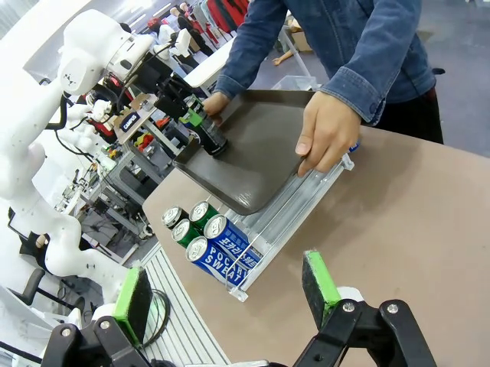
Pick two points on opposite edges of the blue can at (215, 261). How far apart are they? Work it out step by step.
True size ≈ 5.0 cm
Edges: (208, 273), (223, 251)
Size in pixels = √((223 − 208)² + (273 − 251)²) = 27 px
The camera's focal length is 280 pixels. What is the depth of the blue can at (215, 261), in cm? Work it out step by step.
Distance = focal length × true size ÷ size in pixels = 280 × 5.0 ÷ 27 = 51.9 cm
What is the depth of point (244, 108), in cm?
71.7
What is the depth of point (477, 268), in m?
0.307
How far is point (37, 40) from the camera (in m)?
2.736
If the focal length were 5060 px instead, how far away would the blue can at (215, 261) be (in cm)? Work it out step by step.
Distance = focal length × true size ÷ size in pixels = 5060 × 5.0 ÷ 27 = 937.0 cm
